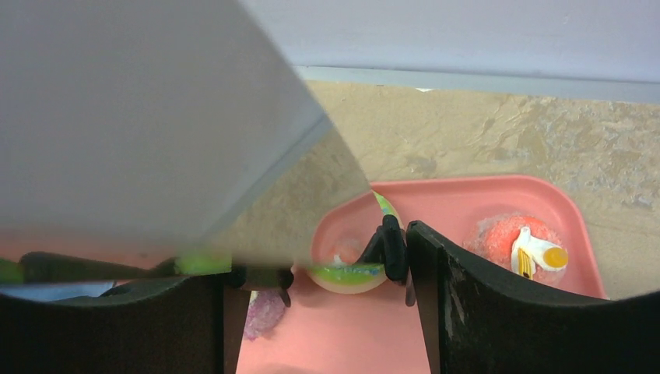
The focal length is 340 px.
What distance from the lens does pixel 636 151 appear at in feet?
0.74

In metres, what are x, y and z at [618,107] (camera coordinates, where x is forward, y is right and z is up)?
(0.241, 0.203, 0.061)

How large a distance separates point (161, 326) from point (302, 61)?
0.29 m

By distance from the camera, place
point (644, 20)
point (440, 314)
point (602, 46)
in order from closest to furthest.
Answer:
1. point (440, 314)
2. point (644, 20)
3. point (602, 46)

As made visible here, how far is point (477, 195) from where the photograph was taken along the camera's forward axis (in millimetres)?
229

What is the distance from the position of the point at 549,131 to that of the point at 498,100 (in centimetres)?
4.2

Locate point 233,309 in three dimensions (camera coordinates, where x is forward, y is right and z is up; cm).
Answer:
(10.8, -3.3, -3.8)

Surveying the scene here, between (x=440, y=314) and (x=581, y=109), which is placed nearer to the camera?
(x=440, y=314)

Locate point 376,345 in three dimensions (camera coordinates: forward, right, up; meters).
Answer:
(0.203, 0.024, -0.092)

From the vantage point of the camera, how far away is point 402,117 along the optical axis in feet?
0.87

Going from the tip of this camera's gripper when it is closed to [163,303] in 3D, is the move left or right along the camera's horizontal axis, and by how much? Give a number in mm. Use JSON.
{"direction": "left", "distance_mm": 33}

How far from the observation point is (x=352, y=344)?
0.20 m

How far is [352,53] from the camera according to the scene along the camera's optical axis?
1.005 ft

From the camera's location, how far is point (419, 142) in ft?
0.83

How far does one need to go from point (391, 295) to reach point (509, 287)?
0.14 metres

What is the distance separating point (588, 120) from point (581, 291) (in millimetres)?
125

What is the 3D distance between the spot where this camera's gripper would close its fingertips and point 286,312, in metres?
0.10

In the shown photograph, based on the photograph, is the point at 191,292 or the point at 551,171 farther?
the point at 551,171

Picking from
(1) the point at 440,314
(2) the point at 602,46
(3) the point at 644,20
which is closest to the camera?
(1) the point at 440,314

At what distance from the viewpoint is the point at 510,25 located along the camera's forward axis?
25.3cm

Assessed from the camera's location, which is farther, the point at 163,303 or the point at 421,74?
the point at 421,74

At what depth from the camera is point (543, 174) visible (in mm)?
229

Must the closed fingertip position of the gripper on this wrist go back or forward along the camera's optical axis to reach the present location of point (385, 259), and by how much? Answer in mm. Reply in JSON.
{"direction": "back", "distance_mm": 22}

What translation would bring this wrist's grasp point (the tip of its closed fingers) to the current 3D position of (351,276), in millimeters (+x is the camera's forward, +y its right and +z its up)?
(58, 11, -36)

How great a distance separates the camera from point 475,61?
0.928ft

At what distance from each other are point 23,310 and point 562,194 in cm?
24.9

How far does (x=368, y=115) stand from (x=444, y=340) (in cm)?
20.3
